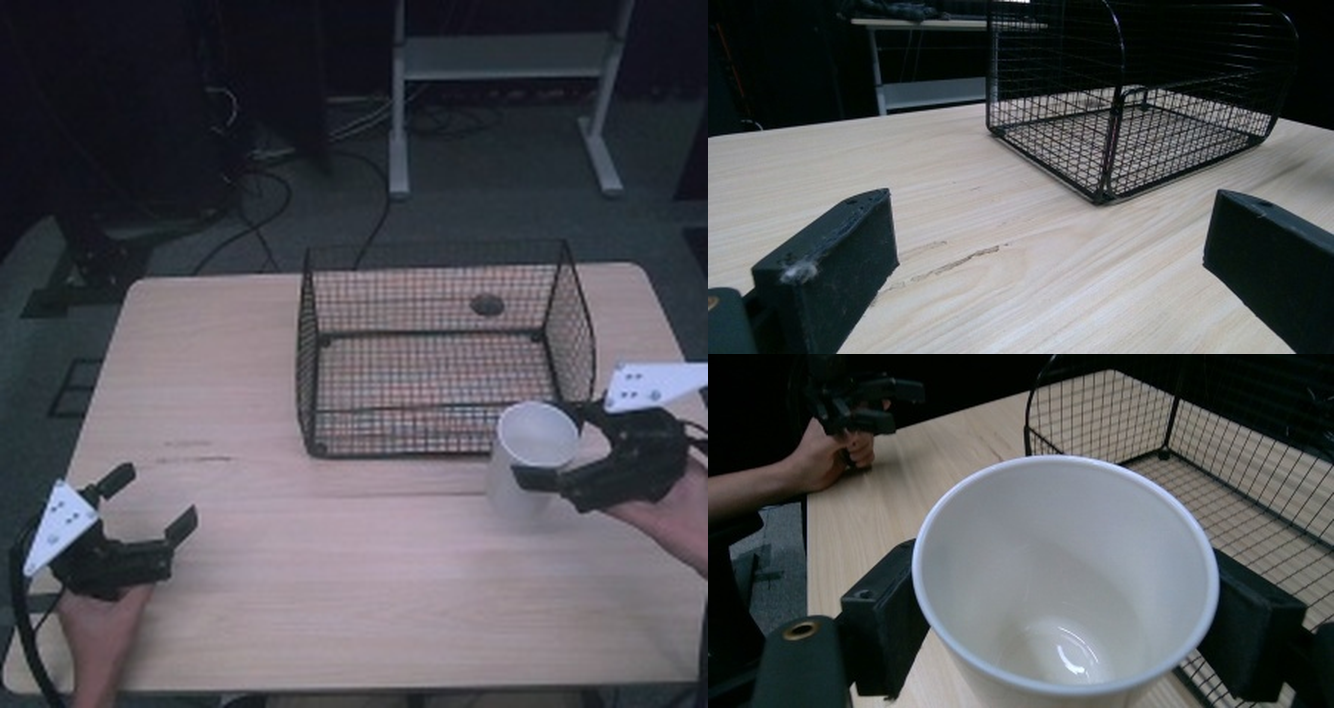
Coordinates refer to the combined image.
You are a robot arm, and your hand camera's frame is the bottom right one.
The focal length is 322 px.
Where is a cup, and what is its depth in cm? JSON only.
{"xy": [1065, 575], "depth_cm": 11.7}
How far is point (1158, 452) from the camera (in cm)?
42.8
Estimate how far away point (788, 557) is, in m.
1.352
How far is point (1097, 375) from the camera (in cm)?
65.0
